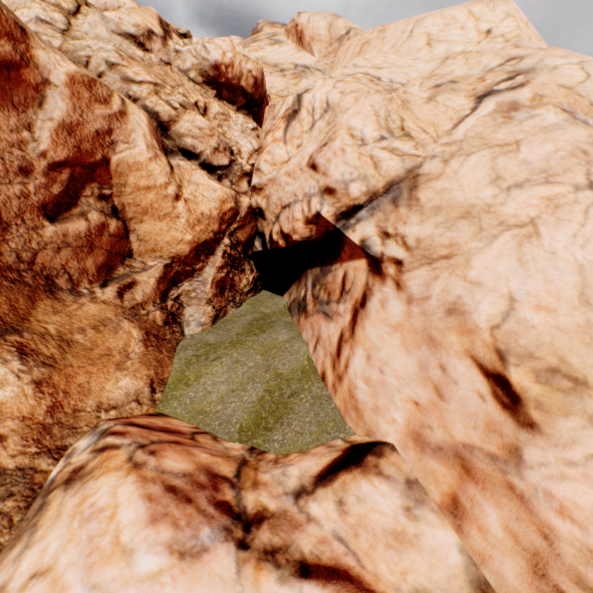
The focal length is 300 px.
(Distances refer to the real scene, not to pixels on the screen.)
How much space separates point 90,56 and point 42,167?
16.4 feet

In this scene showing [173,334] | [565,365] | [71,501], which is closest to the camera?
[565,365]

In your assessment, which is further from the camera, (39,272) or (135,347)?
(135,347)

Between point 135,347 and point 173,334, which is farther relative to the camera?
point 173,334

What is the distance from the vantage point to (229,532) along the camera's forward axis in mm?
5051

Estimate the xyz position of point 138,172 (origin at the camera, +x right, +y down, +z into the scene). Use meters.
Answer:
(-4.35, -3.40, 8.16)

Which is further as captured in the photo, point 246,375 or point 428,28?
point 428,28

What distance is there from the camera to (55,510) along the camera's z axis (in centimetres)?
505

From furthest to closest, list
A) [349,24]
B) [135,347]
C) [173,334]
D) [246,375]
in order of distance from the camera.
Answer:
[349,24] > [173,334] > [246,375] > [135,347]

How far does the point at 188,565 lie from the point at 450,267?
22.6ft

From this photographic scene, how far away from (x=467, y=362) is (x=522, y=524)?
7.96 feet

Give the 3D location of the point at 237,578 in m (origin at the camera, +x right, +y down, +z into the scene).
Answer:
(-0.92, 4.40, 4.62)

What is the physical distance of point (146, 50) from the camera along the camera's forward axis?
10164 millimetres

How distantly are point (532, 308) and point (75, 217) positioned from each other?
1006 cm

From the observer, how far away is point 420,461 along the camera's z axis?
5.87 metres

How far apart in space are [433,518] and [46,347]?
8.41 metres

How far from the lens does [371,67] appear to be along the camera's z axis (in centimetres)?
1216

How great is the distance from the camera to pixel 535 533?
14.0 ft

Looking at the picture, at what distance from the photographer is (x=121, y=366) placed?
7.95 m

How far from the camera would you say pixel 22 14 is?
28.7 ft

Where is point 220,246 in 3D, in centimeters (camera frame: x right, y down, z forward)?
(-286, -189, 1108)

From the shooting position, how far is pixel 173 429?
24.3 feet

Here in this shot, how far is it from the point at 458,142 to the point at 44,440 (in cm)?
1134
